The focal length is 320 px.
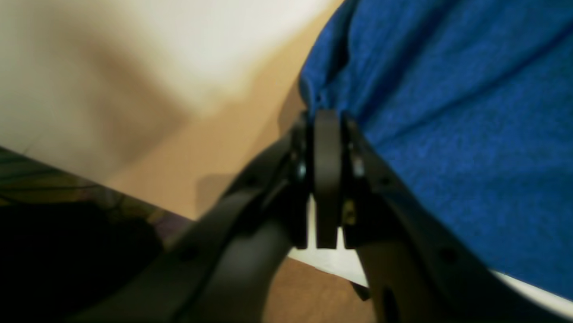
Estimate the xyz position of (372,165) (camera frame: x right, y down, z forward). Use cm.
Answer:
(2.5, 0.1, 9.0)

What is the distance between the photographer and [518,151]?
141 mm

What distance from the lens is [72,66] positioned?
0.710 ft

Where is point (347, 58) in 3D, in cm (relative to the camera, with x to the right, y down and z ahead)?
(3.0, -5.1, 15.5)

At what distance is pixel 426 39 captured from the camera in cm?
14.9

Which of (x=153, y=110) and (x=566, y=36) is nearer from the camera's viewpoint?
(x=566, y=36)

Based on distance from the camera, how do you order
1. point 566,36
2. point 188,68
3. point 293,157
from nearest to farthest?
point 293,157
point 566,36
point 188,68

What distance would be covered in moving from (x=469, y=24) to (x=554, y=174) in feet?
0.274

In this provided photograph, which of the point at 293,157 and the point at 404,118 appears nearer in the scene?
the point at 293,157

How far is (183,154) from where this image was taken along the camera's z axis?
0.640 ft

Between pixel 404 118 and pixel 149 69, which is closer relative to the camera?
pixel 404 118

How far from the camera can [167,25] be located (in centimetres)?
19.2

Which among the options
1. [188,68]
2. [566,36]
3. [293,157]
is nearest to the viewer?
[293,157]

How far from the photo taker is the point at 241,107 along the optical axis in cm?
18.1

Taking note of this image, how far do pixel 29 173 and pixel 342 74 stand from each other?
0.671m

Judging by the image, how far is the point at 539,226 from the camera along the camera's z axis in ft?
0.478

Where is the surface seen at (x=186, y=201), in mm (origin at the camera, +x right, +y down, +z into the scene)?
(-58, 23, 197)

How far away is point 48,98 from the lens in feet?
0.736

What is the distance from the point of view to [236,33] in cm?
17.8

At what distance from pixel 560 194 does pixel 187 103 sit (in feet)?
0.666

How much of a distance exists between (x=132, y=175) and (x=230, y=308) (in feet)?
0.535

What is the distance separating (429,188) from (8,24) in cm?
28.7

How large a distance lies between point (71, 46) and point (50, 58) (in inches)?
0.74
